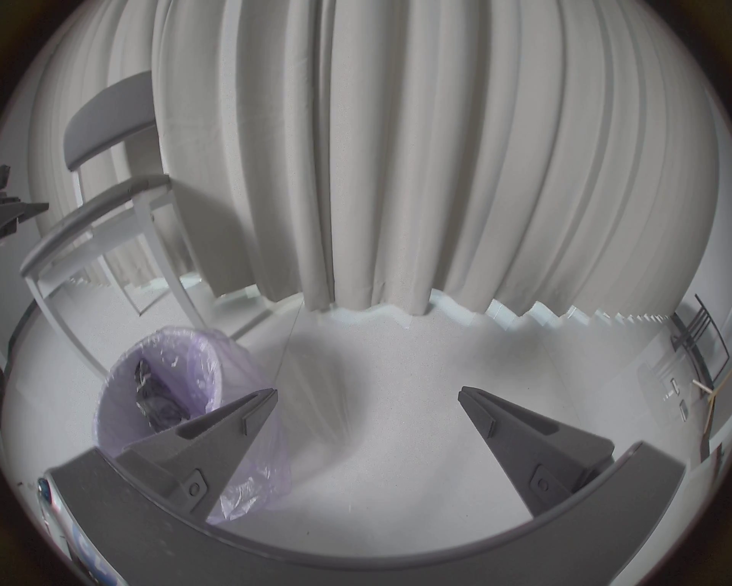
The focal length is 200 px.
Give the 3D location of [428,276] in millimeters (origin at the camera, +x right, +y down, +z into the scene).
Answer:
(154, -42, 464)

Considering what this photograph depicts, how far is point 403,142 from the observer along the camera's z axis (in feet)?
1.03

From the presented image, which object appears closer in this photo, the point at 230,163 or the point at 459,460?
the point at 459,460

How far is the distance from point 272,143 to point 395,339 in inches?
21.78

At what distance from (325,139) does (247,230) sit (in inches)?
11.22

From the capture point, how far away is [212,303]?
59.1 cm

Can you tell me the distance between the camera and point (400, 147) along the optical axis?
32.3 centimetres

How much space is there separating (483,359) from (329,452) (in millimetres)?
436

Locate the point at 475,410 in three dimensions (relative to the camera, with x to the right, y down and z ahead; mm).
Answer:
(52, 55, 77)

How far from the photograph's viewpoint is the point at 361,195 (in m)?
0.36

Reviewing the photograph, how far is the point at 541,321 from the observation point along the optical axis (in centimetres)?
55.9

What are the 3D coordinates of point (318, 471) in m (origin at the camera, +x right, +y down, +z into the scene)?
(-0.085, 0.324, 0.278)

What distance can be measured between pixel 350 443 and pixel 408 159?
1.836ft

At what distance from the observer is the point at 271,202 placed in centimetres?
40.1

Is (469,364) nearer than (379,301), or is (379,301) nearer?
(469,364)

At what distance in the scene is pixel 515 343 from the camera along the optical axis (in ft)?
1.63

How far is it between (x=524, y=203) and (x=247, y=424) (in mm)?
538

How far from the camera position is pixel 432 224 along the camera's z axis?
38.1 cm

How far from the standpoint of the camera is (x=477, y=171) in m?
0.36

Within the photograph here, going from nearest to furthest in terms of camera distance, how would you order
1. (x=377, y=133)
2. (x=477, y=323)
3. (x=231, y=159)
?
(x=377, y=133), (x=231, y=159), (x=477, y=323)

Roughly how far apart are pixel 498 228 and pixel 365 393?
1.598 ft

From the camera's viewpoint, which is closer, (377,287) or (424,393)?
(424,393)

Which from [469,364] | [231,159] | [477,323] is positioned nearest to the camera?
[231,159]
